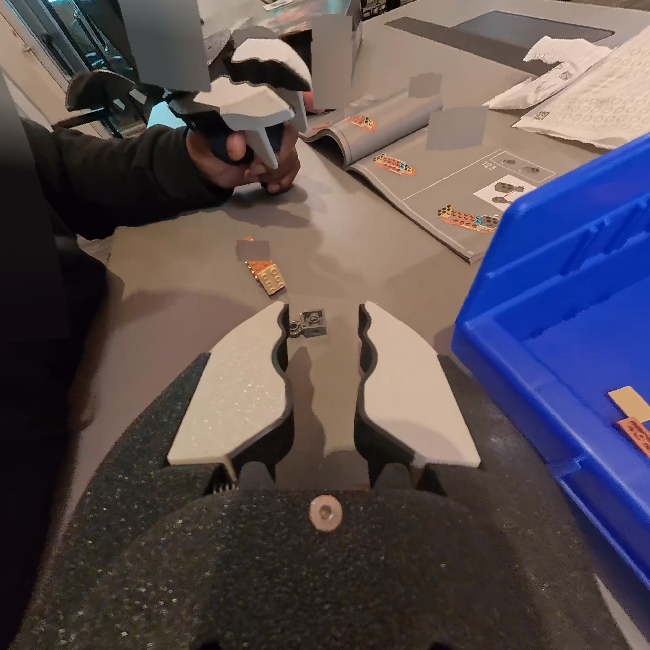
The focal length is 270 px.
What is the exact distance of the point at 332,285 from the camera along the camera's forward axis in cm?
22.3

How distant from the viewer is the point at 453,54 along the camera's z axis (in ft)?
1.396

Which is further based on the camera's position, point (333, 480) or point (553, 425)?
point (333, 480)

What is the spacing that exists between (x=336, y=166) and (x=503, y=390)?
304 millimetres

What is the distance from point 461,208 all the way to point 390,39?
0.553 m

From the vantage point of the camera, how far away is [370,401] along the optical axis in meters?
0.077

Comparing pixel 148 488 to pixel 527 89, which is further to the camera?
pixel 527 89

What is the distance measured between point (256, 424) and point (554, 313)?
0.166m

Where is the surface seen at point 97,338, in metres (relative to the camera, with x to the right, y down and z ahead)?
(-0.209, 0.012, 0.251)

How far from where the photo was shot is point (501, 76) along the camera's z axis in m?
0.353

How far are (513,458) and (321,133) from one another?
0.361 metres

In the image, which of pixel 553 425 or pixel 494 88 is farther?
pixel 494 88

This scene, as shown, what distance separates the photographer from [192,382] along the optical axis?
0.081m

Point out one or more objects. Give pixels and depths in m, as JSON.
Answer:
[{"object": "small dark grey brick", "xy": [311, 323], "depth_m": 0.198}, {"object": "grey table", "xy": [351, 246], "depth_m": 0.243}, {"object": "open instruction booklet", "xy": [404, 182], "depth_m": 0.266}, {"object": "blue bin", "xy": [492, 369], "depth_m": 0.118}]

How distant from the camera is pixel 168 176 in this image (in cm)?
30.4

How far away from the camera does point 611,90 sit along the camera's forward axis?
0.820ft

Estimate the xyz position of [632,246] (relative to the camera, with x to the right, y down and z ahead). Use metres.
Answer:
(0.145, -0.037, 0.129)

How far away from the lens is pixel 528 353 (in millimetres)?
111
